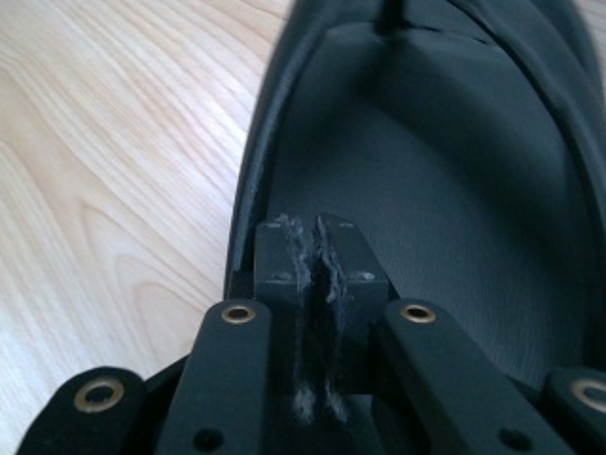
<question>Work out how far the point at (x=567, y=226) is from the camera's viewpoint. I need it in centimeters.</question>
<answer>~12.7 cm</answer>
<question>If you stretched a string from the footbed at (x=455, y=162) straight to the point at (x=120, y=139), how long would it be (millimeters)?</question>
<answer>~138 mm</answer>
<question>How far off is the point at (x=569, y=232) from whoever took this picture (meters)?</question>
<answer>~0.125 m</answer>
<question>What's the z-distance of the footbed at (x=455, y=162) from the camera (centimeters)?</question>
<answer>~15.1 cm</answer>
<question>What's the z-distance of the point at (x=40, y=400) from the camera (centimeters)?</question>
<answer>~13.3 cm</answer>
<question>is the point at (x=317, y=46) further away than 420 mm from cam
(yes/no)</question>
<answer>no</answer>
